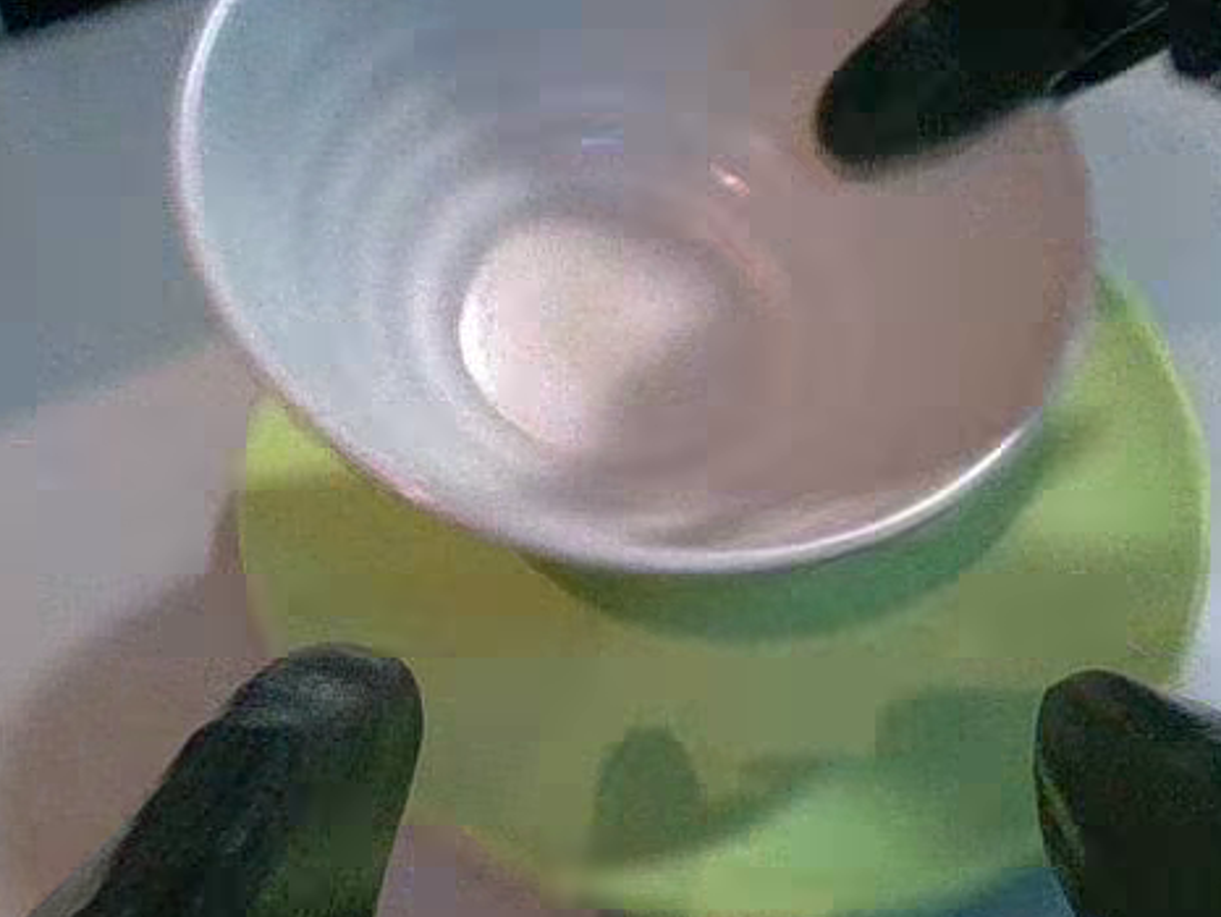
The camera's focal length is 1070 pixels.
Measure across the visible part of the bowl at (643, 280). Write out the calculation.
Actual size ≈ 13.6 cm
Edges: (205, 280), (1091, 280)
Apparent size = 1091 - 205 = 886 px
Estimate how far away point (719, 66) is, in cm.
21.8
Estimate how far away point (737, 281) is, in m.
0.23
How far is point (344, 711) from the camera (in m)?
0.08
